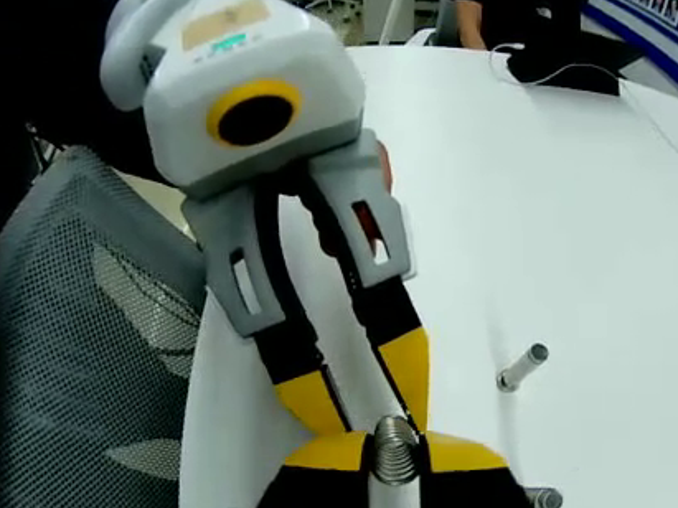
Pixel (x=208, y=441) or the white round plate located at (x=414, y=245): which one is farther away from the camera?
White round plate not found

Guess how far the table located at (x=523, y=193) is from the lens.
30.3 cm

